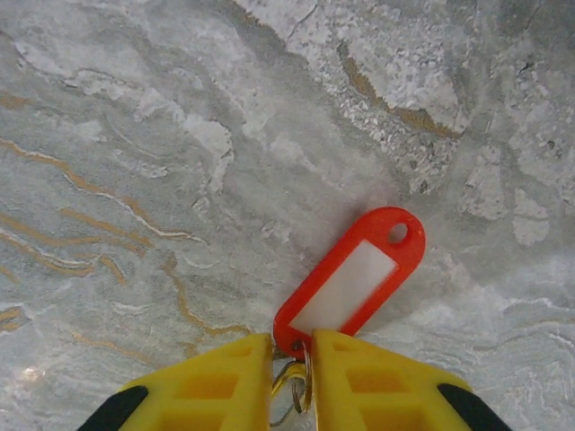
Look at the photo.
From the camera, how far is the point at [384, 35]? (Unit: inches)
3.4 in.
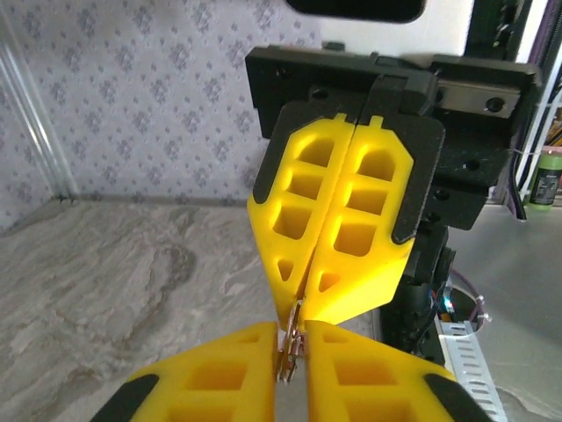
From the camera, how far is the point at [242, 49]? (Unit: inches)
25.4 in.
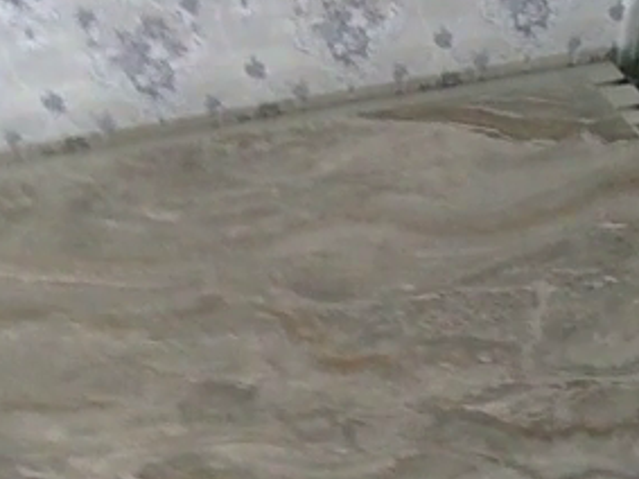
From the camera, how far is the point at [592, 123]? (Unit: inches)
19.3 in.
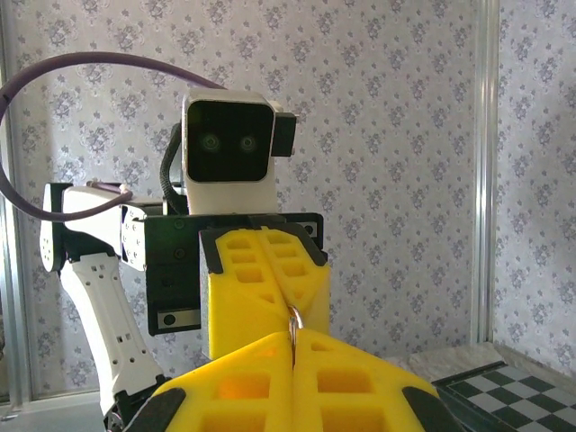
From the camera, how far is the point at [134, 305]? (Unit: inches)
27.5 in.
